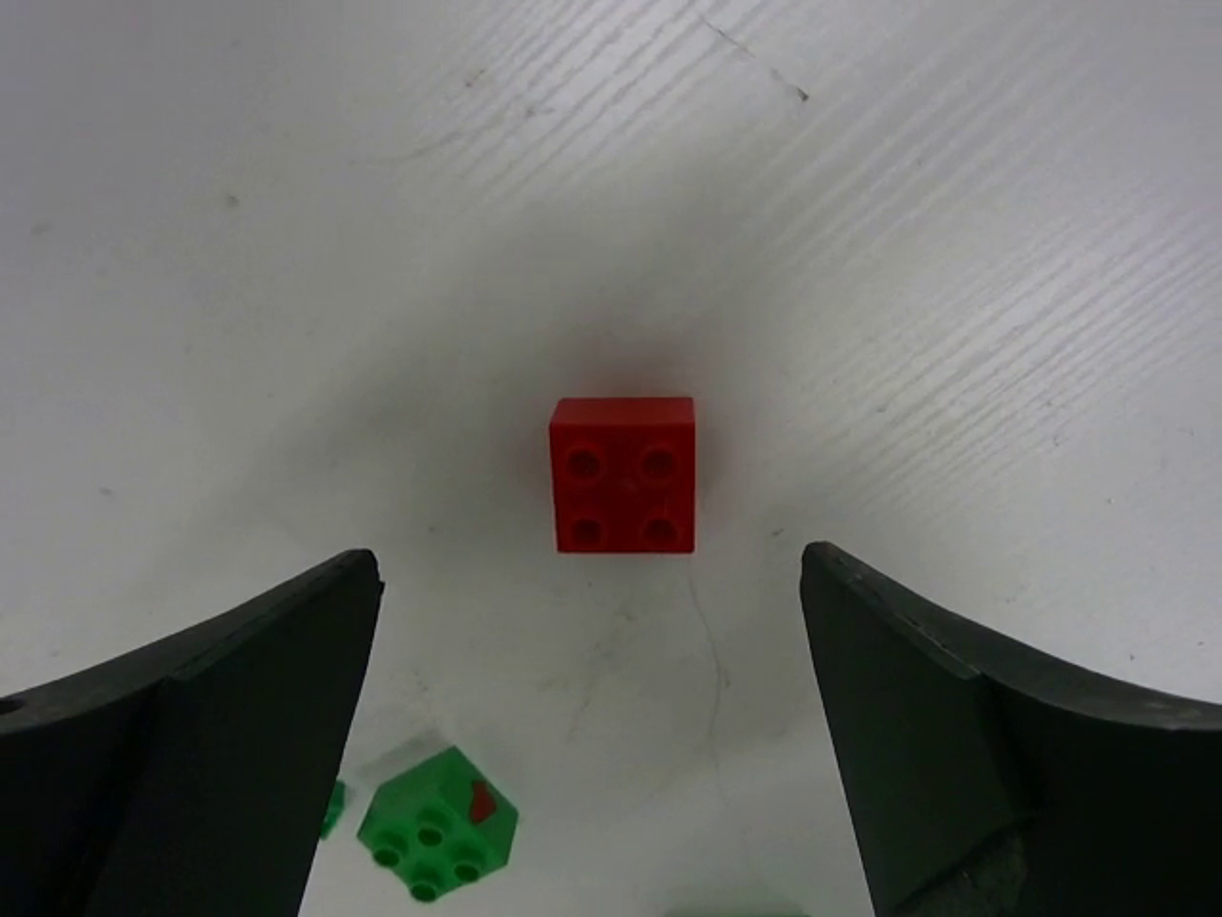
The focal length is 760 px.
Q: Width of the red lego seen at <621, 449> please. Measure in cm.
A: 3.1
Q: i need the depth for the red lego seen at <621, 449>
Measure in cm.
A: 16.3
